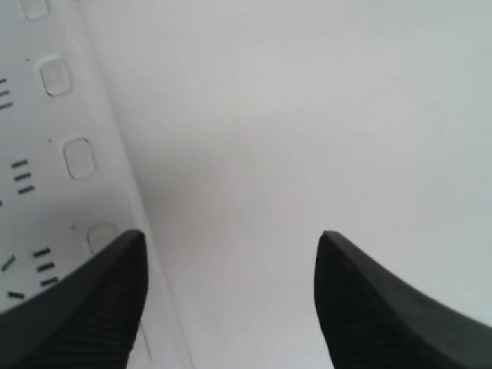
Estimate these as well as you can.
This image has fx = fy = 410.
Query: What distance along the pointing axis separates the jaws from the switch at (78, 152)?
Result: About 75 mm along the axis.
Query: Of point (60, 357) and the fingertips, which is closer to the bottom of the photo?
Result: Point (60, 357) is nearer the bottom of the photo than the fingertips.
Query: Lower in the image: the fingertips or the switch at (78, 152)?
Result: In the image, the fingertips appear lower than the switch at (78, 152).
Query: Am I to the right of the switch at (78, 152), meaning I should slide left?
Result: Yes.
